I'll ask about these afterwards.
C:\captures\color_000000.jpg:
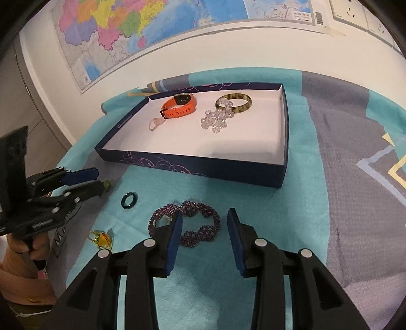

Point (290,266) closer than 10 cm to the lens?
Yes.
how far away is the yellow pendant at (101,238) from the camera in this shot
13.6 cm.
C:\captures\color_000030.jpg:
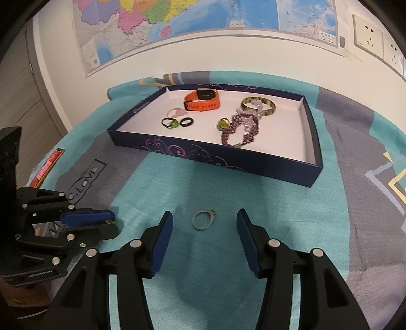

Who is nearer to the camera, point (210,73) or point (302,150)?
Point (302,150).
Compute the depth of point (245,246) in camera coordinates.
9.2 cm.
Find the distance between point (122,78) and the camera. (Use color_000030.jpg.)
42.9 cm.
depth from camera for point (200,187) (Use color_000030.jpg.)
15.5 cm.
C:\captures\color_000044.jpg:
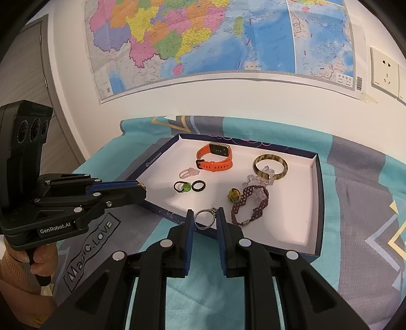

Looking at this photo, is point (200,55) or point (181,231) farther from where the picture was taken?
Point (200,55).
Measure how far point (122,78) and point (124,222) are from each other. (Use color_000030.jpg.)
54.4 cm.
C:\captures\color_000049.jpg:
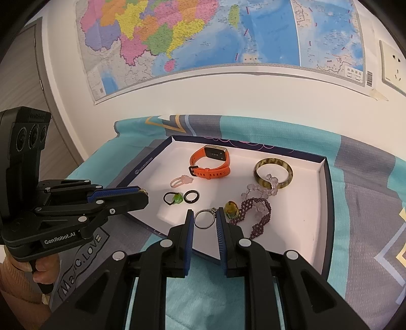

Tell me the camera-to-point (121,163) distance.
33.5 cm.
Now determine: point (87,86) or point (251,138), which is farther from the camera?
Point (87,86).
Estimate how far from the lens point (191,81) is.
30.0 cm.
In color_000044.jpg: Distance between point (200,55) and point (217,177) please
27.9 cm.
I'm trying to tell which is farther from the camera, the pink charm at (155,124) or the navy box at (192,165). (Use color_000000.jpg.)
The pink charm.
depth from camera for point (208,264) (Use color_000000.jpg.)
10.7 cm.
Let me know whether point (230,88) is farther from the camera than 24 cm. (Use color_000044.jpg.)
Yes.
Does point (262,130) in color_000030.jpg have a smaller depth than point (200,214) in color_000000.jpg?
No.
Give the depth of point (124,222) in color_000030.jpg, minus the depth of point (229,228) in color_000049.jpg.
4.4 cm.
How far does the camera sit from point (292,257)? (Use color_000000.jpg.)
6.7 cm.
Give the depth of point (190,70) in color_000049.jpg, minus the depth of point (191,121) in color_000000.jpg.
4.1 cm.
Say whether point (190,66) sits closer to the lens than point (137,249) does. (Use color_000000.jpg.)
No.
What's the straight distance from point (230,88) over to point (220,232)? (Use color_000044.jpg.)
31.7 cm.
